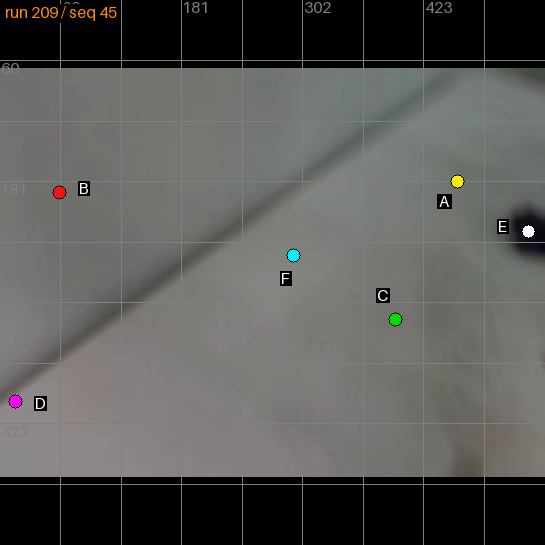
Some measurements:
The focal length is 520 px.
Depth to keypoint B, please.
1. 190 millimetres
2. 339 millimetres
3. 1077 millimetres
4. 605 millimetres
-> 2
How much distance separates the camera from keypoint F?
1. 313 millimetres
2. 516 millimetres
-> 2
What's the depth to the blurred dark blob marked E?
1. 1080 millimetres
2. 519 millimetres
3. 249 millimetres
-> 2
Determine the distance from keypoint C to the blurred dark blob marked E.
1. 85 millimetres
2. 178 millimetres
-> 2
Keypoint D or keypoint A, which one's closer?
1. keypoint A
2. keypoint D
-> 2
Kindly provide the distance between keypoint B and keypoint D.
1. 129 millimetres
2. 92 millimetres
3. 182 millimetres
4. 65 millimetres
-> 3
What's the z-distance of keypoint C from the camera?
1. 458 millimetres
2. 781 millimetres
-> 1
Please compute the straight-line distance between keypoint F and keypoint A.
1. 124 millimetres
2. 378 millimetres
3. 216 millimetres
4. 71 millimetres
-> 3
